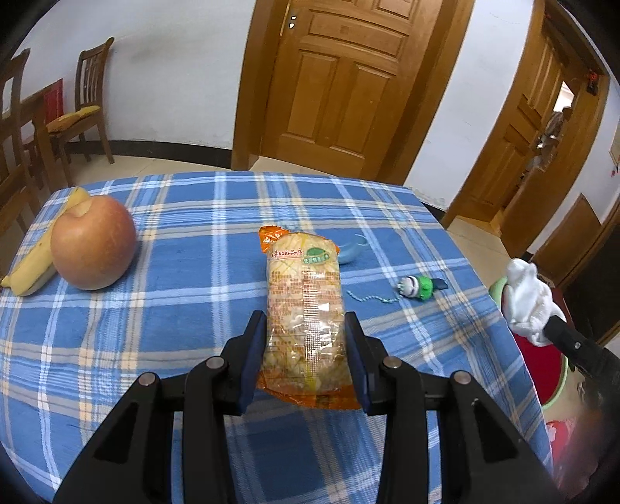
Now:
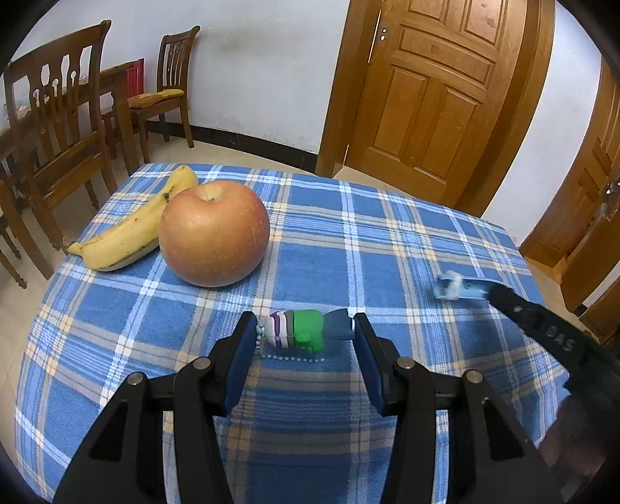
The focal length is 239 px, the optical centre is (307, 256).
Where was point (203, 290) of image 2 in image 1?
[93, 294]
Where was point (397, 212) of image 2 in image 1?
[272, 190]
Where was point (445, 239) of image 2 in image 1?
[326, 206]
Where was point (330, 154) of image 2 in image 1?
[243, 147]
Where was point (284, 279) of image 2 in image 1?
[154, 272]
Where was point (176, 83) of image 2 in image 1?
[92, 100]
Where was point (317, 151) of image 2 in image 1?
[230, 147]
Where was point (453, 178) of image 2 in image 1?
[370, 152]
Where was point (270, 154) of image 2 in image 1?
[186, 157]
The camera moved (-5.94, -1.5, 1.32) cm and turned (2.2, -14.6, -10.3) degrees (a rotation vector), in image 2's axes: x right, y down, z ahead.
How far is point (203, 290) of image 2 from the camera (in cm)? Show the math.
Match in image 1: (93, 294)
Lens distortion: too large to triangulate
Estimated depth ≈ 15.0 cm
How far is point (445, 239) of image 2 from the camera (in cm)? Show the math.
Match in image 1: (326, 206)
Lens distortion: too large to triangulate
Estimated depth ≈ 23.5 cm
